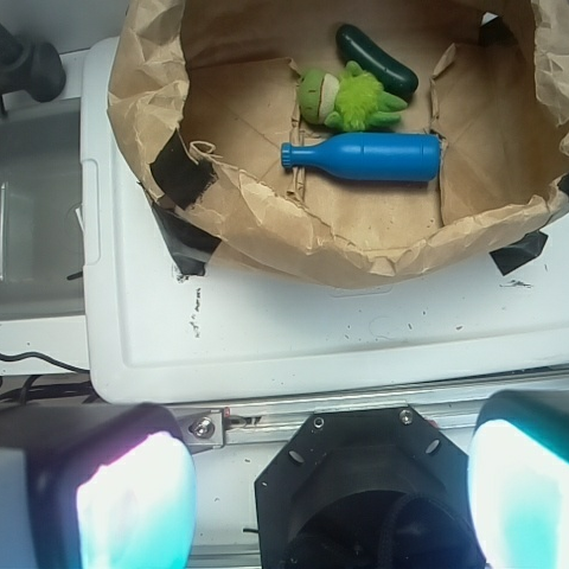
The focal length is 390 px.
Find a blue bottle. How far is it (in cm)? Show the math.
Location: (385, 157)
Endpoints: (281, 157), (440, 157)
Apparent span = 440 - 281 = 159 px
Real span ≈ 10.8 cm
Distance = focal length · real span / apparent span = 390 · 10.8 / 159 = 26.5 cm
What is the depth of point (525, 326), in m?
0.273
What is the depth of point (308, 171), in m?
0.285
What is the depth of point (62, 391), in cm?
28.4
